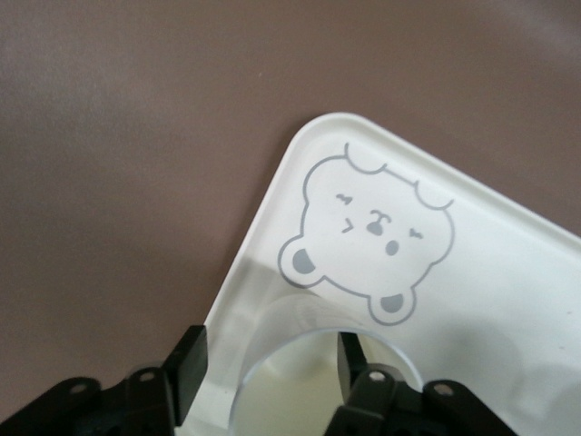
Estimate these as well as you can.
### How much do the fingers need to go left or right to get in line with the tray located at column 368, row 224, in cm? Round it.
5 right

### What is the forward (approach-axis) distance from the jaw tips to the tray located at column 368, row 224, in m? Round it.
0.05

